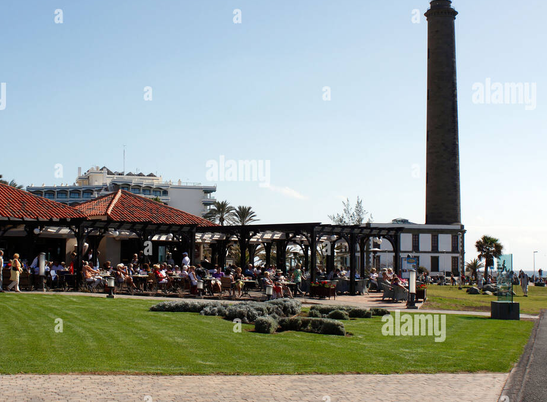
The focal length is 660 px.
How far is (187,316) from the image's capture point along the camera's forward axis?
54.2ft

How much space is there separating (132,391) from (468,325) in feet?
39.7

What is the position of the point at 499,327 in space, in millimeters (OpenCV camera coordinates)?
(5936, 3352, 17776)

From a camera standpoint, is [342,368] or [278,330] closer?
[342,368]

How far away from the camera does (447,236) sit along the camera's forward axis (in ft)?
241

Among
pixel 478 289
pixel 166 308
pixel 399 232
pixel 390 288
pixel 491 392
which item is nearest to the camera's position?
pixel 491 392

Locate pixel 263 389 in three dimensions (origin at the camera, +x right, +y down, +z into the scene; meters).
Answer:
(-0.13, 2.47, 8.64)

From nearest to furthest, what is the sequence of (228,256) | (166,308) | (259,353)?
1. (259,353)
2. (166,308)
3. (228,256)

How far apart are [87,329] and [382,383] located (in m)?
6.84

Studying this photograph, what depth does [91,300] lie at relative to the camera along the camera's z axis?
20.6 m

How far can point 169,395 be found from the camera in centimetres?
806

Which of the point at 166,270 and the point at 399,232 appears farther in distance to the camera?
the point at 399,232

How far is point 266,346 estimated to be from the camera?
12416 mm

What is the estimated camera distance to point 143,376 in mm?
9250

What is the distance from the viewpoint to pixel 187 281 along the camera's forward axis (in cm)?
2653

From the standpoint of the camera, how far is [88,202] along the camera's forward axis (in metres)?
36.4

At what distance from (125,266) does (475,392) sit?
20568 millimetres

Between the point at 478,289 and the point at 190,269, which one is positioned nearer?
the point at 190,269

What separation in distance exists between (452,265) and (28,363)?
70693mm

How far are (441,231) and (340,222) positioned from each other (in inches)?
671

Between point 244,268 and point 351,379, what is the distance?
20.9 meters

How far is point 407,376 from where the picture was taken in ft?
33.0

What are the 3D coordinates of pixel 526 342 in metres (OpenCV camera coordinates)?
(5.60, 3.14, 15.00)
